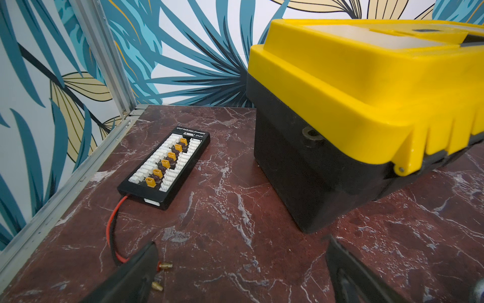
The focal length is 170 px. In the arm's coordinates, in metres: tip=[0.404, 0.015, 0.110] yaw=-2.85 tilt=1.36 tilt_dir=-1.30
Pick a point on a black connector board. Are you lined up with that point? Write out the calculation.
Black connector board: at (165, 162)
Spot straight below the gripper: (234, 297)
Gap right in the image ~ -0.105 m
Gap up in the image ~ 0.140 m
Image right, in the arm's axes = (cos(yaw), sin(yaw)) = (cos(-2.85), sin(-2.85)) = (-0.958, -0.287)
Image up, in the arm's axes = (-sin(yaw), cos(yaw)) = (0.287, -0.958)
Move = gap right * image right + gap up * image up = -0.105 * (-0.958, -0.287) + 0.140 * (0.287, -0.958) = (0.141, -0.104) m
Target = tip + move = (0.404, 0.015) + (0.141, -0.104) = (0.545, -0.089) m
Distance to move = sqrt(0.141**2 + (-0.104)**2) = 0.175 m
Lined up (within 0.02 m)? 0.175 >= 0.02, so no
